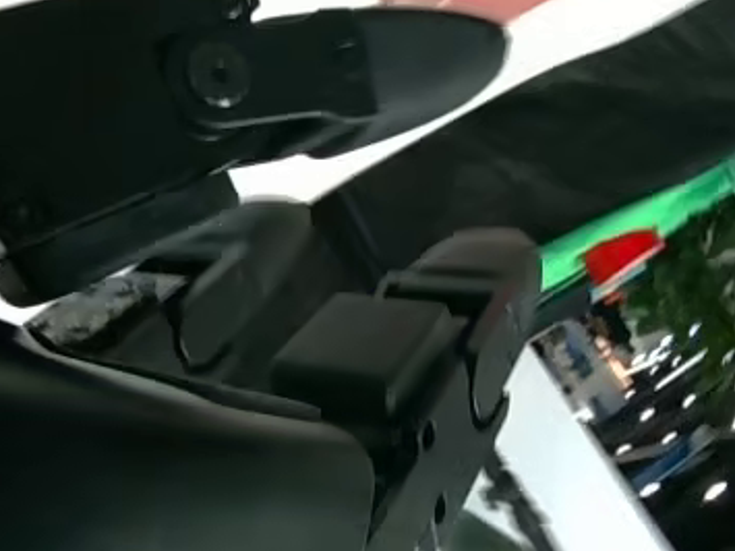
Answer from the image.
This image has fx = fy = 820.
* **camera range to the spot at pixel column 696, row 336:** 3764 mm
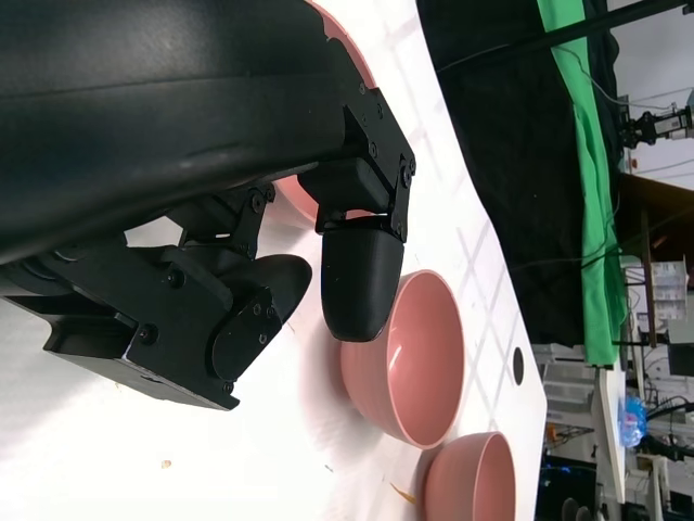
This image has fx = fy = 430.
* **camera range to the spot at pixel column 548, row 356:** 1108 mm
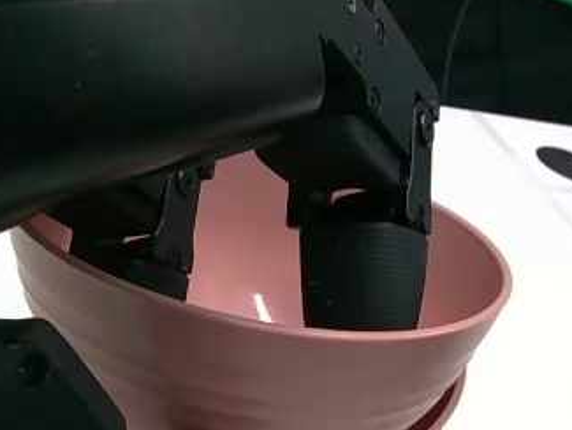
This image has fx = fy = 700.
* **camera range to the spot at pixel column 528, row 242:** 423 mm
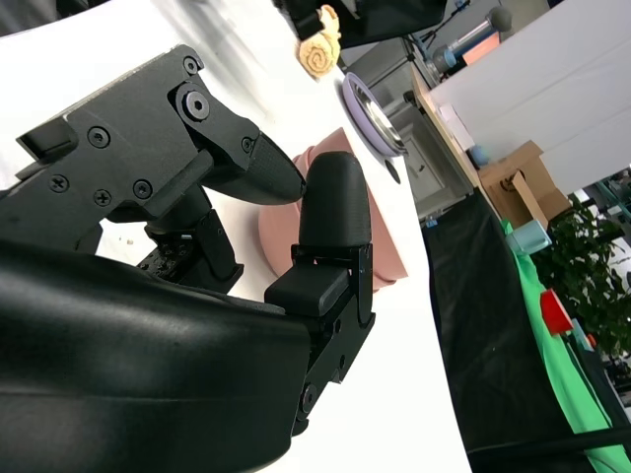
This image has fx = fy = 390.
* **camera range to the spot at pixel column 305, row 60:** 608 mm
